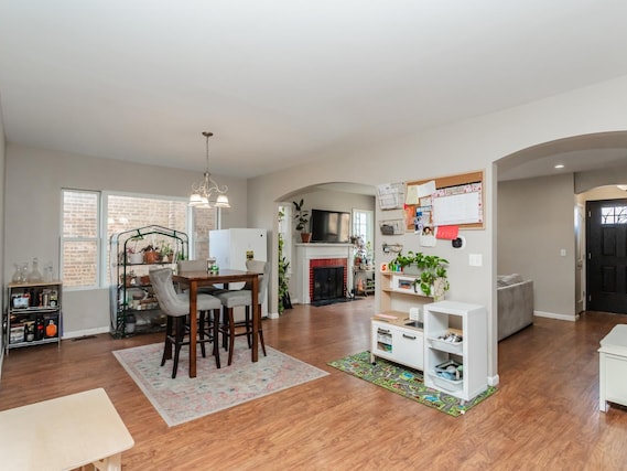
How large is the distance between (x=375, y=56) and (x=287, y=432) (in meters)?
2.64

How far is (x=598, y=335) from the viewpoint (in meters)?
5.02

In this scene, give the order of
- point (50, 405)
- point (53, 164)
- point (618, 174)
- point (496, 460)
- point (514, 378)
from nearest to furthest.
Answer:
1. point (50, 405)
2. point (496, 460)
3. point (514, 378)
4. point (53, 164)
5. point (618, 174)

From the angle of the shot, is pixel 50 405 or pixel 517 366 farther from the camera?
pixel 517 366

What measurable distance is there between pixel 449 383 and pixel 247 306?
2.19 metres

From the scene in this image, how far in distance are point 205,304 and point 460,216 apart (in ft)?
8.83

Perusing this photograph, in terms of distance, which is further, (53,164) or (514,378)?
(53,164)

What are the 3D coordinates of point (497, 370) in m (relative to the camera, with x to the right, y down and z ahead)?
(1.87, 1.37, 3.65)

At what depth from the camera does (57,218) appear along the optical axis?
4.83 metres

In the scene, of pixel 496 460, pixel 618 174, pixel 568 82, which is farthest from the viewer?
pixel 618 174

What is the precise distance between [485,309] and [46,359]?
183 inches

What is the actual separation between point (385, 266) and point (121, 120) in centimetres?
321

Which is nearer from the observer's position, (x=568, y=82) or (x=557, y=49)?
(x=557, y=49)

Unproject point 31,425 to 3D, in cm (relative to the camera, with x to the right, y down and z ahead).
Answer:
(-125, 84, 155)

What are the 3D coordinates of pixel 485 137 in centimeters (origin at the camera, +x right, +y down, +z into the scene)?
(163, -93, 339)

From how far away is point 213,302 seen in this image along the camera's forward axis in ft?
12.0

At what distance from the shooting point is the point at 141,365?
146 inches

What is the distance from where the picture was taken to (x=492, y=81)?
2739 millimetres

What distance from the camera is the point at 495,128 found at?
333 centimetres

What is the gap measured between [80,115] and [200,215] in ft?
9.43

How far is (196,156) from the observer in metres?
5.02

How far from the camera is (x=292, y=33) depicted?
2114mm

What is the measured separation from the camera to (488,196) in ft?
10.9
